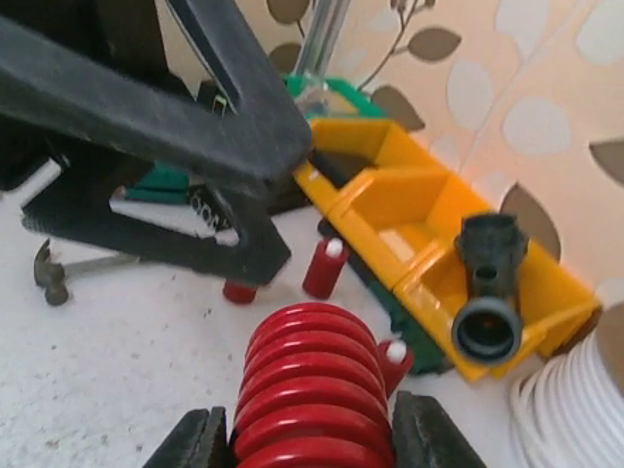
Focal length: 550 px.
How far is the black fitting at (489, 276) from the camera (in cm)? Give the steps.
Actual size: about 13.8 cm
Endpoints: (483, 363), (494, 213)
Apparent size = sqrt((494 - 483)^2 + (363 - 213)^2) = 150 px
Distance from the camera = focal length * actual size / apparent size = 550 * 13.8 / 150 = 50.6 cm
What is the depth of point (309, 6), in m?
0.801
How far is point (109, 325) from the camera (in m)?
0.438
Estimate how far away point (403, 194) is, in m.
0.642
